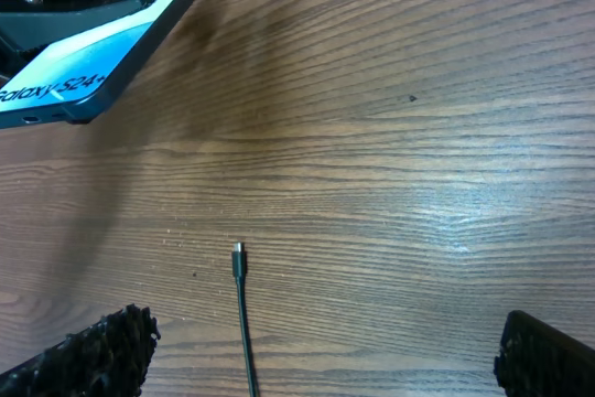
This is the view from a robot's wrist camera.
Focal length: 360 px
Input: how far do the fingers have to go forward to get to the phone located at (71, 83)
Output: 0.079 m ahead.
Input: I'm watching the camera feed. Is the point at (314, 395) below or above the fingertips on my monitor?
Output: In the frame, the point at (314, 395) is below the fingertips.
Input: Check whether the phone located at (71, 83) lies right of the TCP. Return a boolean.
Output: False
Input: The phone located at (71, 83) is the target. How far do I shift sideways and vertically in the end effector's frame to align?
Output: Go 0.107 m to the left and 0.053 m up.
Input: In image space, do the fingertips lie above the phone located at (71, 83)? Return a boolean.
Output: False.
